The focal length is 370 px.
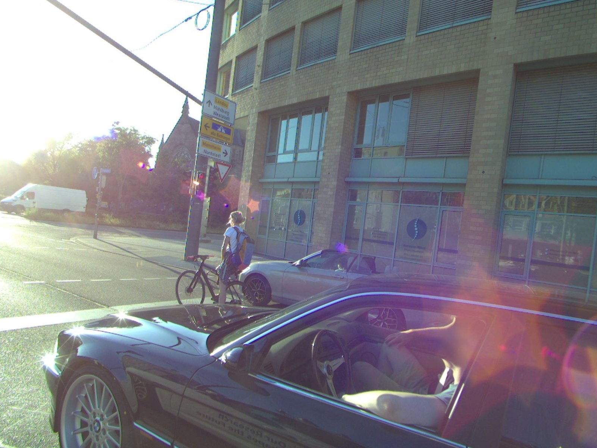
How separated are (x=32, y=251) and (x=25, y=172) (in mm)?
84614

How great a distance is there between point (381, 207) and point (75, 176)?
73192 mm

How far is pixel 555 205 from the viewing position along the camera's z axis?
13137mm

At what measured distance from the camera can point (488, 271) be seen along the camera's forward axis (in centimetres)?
1106

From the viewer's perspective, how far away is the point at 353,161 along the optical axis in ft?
49.0

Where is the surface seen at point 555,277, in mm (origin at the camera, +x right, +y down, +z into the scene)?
(7289, 1461, 10834)

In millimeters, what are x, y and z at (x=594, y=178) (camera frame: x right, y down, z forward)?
(8035, -1180, 10492)

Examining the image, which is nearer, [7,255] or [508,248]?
[7,255]

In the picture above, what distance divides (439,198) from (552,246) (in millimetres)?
4465

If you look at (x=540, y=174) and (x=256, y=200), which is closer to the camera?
(x=540, y=174)

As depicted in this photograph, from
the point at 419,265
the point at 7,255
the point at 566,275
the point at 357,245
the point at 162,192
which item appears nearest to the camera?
the point at 7,255

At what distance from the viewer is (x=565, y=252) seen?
10745 millimetres

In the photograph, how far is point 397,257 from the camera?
1345 cm

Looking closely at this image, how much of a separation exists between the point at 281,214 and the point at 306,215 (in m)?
1.55

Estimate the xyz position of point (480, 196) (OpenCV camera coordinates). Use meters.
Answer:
(5.39, -0.77, 11.29)

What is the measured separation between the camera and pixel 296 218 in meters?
16.8

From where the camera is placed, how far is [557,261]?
10825 mm

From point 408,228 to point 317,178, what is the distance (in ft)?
14.7

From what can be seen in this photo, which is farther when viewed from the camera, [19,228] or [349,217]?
[19,228]

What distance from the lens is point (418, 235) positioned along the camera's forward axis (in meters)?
13.0

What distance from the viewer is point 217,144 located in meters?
13.6

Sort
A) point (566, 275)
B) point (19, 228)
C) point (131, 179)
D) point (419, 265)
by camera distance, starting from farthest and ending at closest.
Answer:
point (131, 179), point (19, 228), point (419, 265), point (566, 275)

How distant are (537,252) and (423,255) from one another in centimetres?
322
